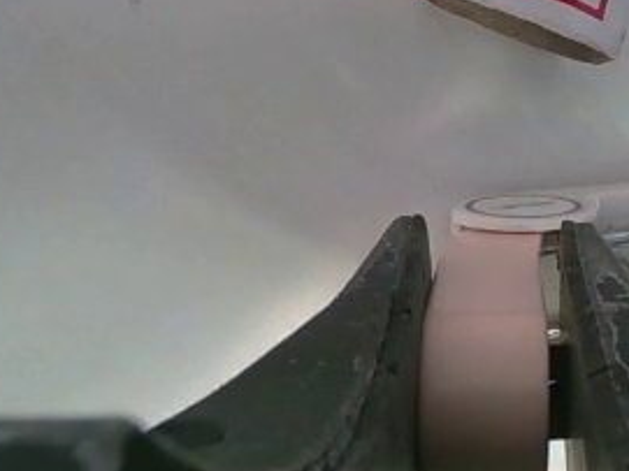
<question>The surface at (124, 128) farther than the stapler at (483, 374) by? I need it in inches.</question>
<answer>That's about 2.3 inches.</answer>
<question>What's the range from the camera to the surface at (191, 59)? I need it in inches.</question>
<answer>It's roughly 6.7 inches from the lens.</answer>
<question>Looking at this photo, is the surface at (302, 365) or the surface at (189, 133) farther from where the picture was taken?</question>
<answer>That's the surface at (189, 133).</answer>
<question>Is the surface at (458, 154) in excess of 5 inches from the lens? (yes/no)</question>
<answer>yes</answer>
<question>In the actual world, the surface at (189, 133) is how far from the stapler at (483, 374)? I need it in inches.</question>
<answer>roughly 3.1 inches</answer>
